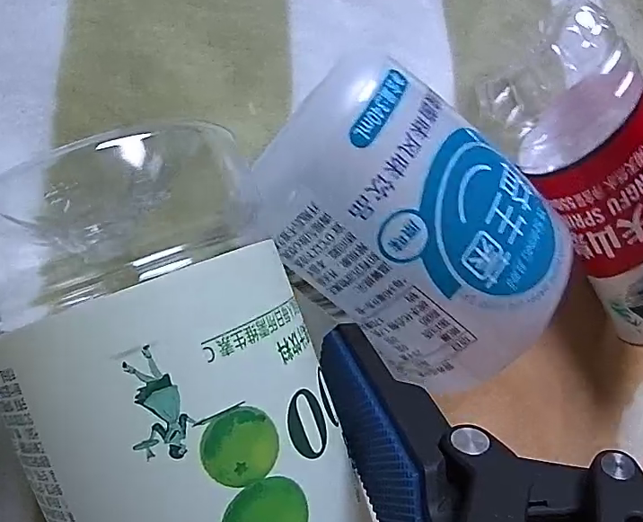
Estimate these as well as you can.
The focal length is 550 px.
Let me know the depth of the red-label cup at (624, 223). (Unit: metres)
0.169 m
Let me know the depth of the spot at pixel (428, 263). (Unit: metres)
0.113 m
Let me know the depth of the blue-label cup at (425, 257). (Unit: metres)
0.113 m
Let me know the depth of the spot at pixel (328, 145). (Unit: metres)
0.107 m
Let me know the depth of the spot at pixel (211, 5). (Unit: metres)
0.151 m
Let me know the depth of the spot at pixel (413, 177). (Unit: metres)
0.110 m
